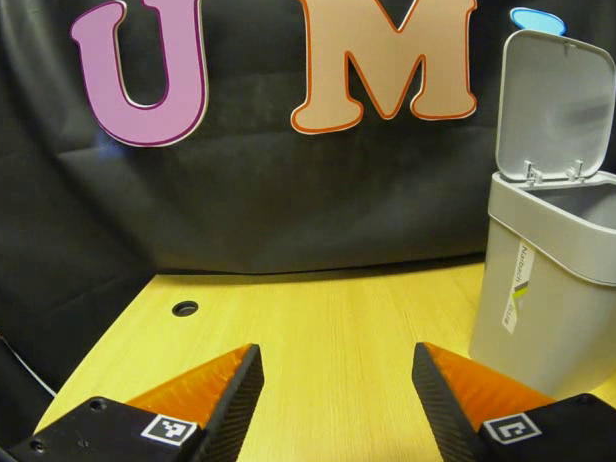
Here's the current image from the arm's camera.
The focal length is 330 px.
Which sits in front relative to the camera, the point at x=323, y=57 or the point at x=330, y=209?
Between the point at x=323, y=57 and the point at x=330, y=209, the one that comes first in depth is the point at x=323, y=57.

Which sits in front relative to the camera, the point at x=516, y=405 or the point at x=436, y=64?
Between the point at x=516, y=405 and the point at x=436, y=64, the one that comes first in depth is the point at x=516, y=405.

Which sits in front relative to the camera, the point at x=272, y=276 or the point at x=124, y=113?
Between the point at x=272, y=276 and the point at x=124, y=113, the one that comes first in depth is the point at x=124, y=113.

